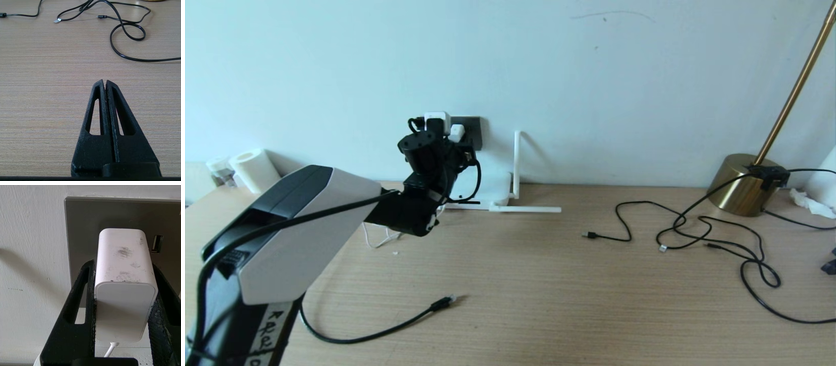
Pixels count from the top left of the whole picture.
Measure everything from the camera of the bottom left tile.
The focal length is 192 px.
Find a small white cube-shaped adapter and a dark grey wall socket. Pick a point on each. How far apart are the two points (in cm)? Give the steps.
Small white cube-shaped adapter: at (124, 284), depth ~ 9.0 cm
Dark grey wall socket: at (179, 243), depth ~ 12.9 cm
Gap in the image plane ~ 4.9 cm
Depth gap = 12.9 - 9.0 = 3.9 cm
Straight-line distance = sqrt(gap in the image plane**2 + depth gap**2) = sqrt(4.9**2 + 3.9**2) = 6.3 cm
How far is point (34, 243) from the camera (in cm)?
14.0
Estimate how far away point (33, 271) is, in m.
0.154
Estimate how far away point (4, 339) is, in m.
0.201
